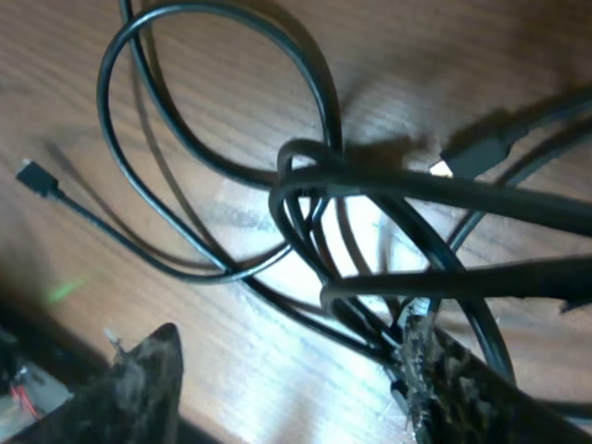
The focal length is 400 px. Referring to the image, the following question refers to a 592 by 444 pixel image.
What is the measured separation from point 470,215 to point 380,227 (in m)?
0.04

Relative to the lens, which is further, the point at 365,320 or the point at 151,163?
the point at 151,163

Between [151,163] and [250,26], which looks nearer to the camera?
[250,26]

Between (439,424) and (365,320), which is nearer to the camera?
(439,424)

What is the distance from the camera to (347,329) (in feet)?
0.69

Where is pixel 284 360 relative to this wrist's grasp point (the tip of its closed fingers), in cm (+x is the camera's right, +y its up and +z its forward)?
(-0.4, -4.8, 14.2)

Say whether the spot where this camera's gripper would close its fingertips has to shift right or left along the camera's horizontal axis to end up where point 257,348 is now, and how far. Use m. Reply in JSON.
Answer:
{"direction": "left", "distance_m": 0.020}

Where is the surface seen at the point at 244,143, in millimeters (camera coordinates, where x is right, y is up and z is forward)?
(-25, 39, 196)

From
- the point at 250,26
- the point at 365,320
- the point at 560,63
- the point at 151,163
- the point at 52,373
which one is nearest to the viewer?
the point at 560,63

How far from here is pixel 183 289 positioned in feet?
0.82

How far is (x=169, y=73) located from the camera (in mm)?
199

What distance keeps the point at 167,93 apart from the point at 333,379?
180 mm

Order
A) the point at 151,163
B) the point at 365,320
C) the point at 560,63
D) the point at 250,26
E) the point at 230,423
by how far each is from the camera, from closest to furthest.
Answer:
the point at 560,63 → the point at 250,26 → the point at 365,320 → the point at 151,163 → the point at 230,423

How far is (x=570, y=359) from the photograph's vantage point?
172 millimetres

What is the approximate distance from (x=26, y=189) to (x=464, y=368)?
307 millimetres

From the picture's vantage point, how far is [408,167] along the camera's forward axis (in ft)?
0.56

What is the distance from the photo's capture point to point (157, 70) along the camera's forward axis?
201 mm

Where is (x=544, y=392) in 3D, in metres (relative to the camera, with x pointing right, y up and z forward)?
(0.111, -0.077, 0.182)

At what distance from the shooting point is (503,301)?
175 millimetres

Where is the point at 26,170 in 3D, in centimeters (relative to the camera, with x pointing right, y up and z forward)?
(-17.5, 3.3, 25.2)

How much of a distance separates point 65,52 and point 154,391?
219 mm

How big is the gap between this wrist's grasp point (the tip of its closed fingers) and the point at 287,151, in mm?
107

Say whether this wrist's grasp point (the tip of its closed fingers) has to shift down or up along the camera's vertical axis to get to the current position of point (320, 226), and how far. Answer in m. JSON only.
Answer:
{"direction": "up", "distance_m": 0.032}

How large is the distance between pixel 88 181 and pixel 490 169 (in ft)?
0.75

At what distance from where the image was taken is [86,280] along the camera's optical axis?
0.29 meters

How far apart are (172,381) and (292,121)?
12.8 cm

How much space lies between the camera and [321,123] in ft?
0.58
